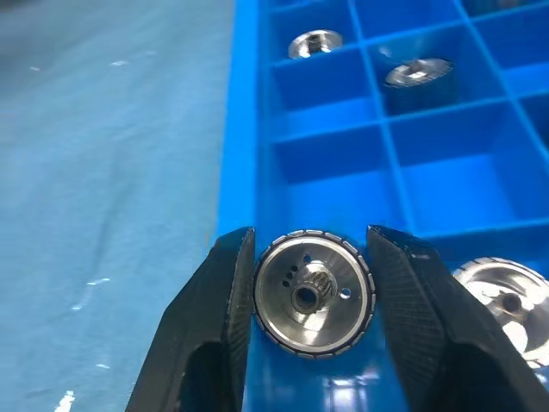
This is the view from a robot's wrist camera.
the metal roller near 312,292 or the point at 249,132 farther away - The point at 249,132
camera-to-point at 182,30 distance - 34.0 centimeters
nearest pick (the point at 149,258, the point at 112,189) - The point at 149,258
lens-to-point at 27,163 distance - 28.5 centimeters
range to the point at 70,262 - 21.0 centimeters
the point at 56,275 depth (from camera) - 20.7 centimeters
